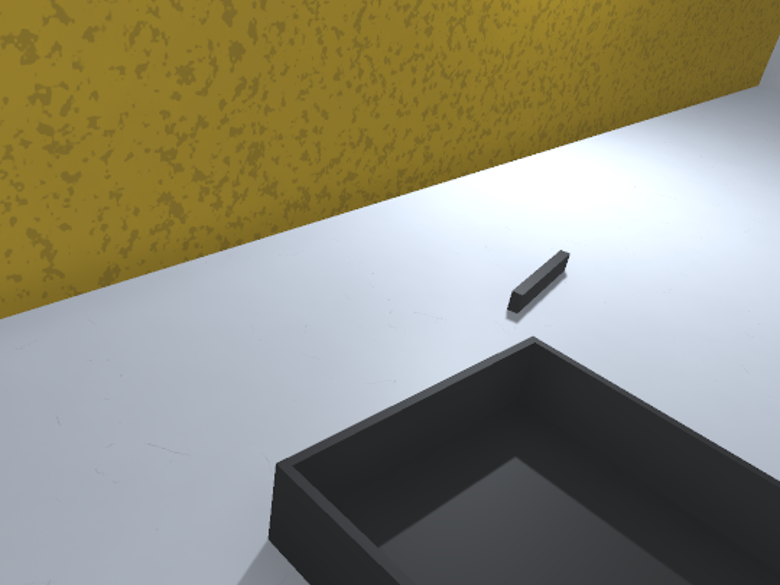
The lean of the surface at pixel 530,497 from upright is 90°.
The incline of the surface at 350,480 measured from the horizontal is 90°.
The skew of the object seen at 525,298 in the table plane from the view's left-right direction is 58°.
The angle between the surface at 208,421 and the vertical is 90°.
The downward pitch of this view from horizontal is 29°.
